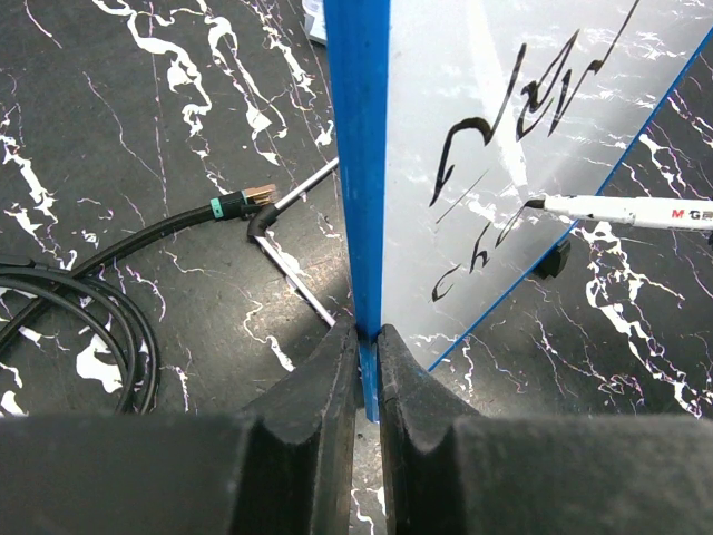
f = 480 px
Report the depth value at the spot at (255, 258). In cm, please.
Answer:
31.9 cm
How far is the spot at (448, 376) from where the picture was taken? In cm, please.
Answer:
32.7 cm
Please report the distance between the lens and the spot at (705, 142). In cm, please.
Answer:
41.7 cm
